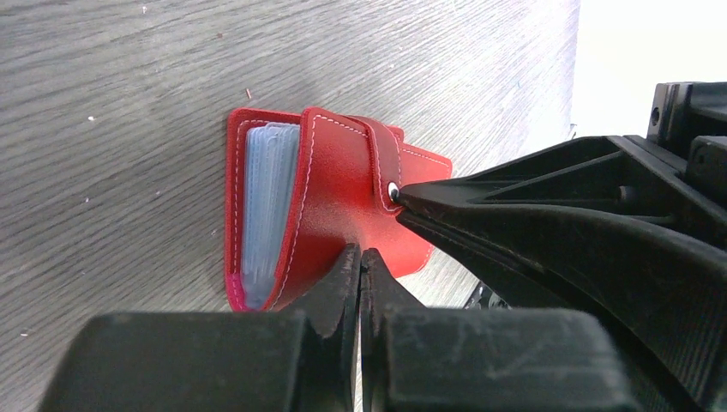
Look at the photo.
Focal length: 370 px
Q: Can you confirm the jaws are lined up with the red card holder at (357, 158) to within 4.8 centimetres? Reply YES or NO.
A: YES
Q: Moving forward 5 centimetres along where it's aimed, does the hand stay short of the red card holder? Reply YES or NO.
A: NO
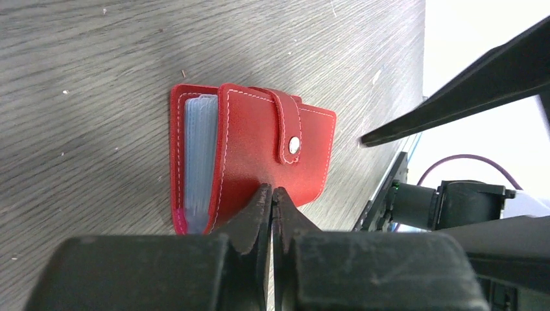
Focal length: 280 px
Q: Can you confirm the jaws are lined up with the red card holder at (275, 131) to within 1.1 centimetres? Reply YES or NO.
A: NO
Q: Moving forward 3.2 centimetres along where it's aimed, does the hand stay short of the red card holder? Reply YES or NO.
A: NO
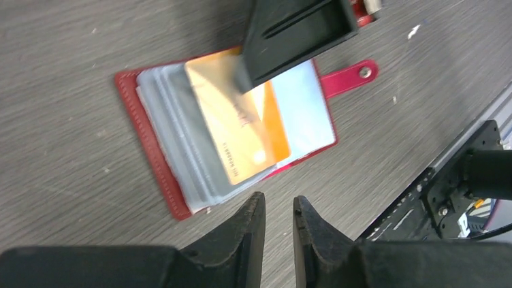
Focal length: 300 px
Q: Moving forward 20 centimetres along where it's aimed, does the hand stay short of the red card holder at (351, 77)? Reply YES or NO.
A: NO
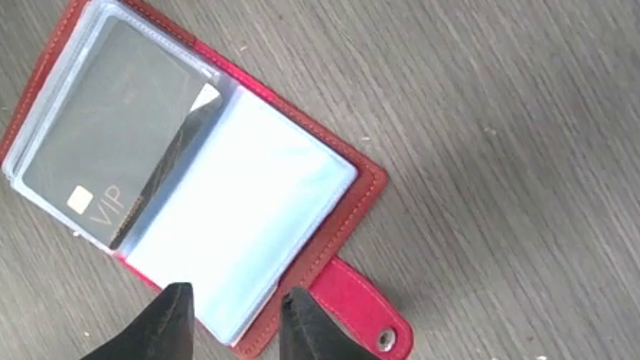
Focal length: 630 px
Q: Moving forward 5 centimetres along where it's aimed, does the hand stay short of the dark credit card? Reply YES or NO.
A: YES
